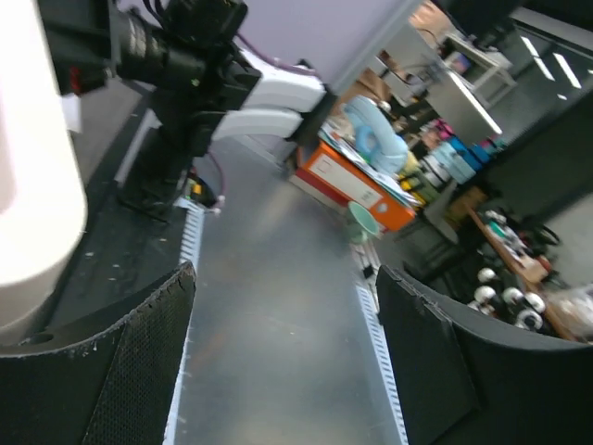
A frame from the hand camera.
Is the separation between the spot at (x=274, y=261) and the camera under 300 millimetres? no
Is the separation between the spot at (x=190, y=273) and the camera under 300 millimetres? yes
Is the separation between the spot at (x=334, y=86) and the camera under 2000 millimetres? yes
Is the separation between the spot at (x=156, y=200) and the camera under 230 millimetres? no
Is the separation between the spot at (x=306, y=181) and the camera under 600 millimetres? no
